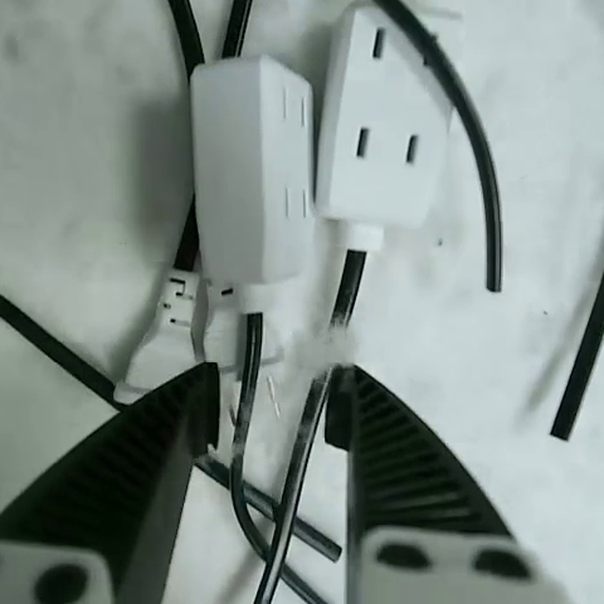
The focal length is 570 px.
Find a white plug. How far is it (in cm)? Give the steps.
Location: (388, 112)
Edge pixels: (367, 250), (399, 29)
Size in pixels = √((399 − 367)² + (250 − 29)²) = 223 px
Real size ≈ 5.3 cm
Depth = focal length × real size / size in pixels = 570 × 5.3 / 223 = 13.5 cm
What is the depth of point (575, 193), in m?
0.158
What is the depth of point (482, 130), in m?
0.142
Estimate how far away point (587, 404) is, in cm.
17.0
